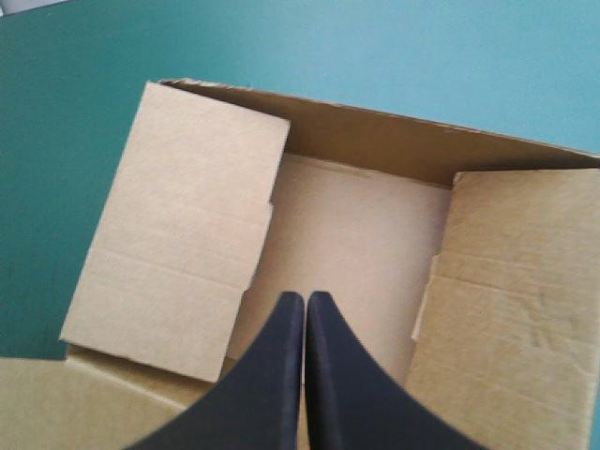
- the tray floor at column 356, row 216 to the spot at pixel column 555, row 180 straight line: 14.7 centimeters.
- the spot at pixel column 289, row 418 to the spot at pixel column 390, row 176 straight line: 32.7 centimeters.
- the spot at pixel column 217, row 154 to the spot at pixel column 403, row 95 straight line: 18.6 centimeters.
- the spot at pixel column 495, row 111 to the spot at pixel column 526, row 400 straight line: 22.5 centimeters.
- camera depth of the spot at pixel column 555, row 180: 27.7 centimeters.
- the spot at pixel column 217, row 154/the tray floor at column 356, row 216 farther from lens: The tray floor at column 356, row 216.
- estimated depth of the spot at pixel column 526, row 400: 24.4 centimeters.
